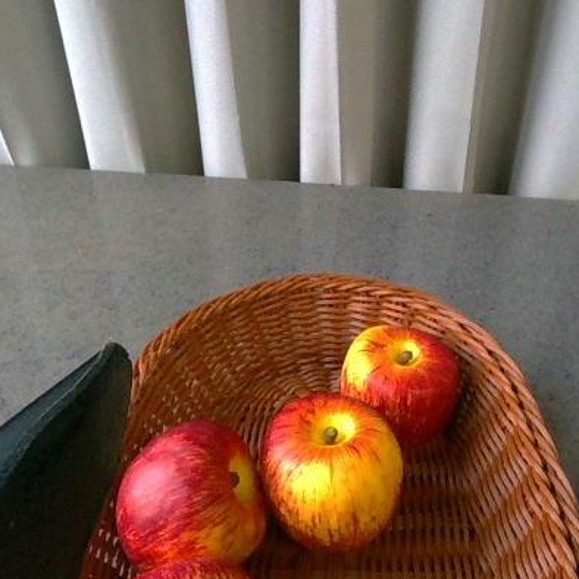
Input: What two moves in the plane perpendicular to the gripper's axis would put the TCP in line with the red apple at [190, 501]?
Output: Left: 2.4 in and down: 6.0 in
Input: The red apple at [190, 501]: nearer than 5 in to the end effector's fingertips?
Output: Nope
